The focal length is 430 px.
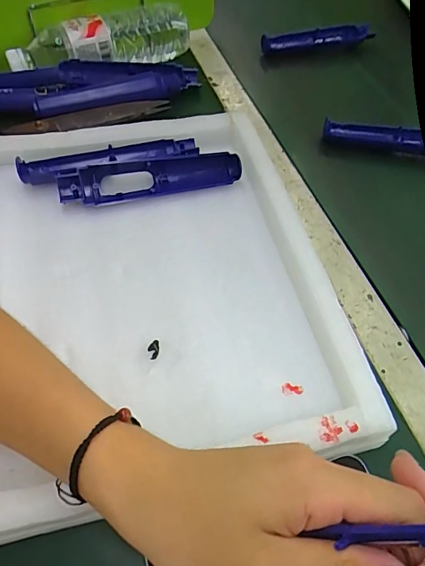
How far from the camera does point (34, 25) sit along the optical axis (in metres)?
0.55

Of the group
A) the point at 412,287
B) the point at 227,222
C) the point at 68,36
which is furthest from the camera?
the point at 412,287

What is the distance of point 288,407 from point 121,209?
23.7cm

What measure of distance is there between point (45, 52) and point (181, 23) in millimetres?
176

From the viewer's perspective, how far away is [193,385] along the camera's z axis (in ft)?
1.05

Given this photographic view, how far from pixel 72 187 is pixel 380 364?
12.39 inches

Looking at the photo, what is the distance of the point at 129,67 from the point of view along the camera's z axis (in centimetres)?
52.8

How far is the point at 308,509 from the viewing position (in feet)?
0.60

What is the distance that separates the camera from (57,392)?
9.69 inches

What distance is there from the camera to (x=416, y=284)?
0.59 meters

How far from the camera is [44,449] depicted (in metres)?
0.23

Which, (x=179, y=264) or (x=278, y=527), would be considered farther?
(x=179, y=264)

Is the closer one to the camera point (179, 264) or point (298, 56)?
point (179, 264)

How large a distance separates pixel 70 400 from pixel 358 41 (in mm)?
673

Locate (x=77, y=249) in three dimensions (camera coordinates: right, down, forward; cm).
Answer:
(-12.0, -3.0, 38.3)

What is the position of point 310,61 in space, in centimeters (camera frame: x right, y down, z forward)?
(15.0, -33.8, 65.2)

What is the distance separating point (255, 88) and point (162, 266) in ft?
1.33

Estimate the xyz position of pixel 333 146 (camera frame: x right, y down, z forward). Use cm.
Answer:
(14.7, -16.6, 52.3)

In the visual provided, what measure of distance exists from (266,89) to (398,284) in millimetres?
349

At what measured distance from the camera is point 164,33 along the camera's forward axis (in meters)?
0.56

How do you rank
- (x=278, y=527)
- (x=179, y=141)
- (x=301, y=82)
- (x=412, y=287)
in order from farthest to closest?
(x=301, y=82), (x=412, y=287), (x=179, y=141), (x=278, y=527)

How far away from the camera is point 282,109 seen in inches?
27.18

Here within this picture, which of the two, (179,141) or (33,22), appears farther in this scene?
(33,22)
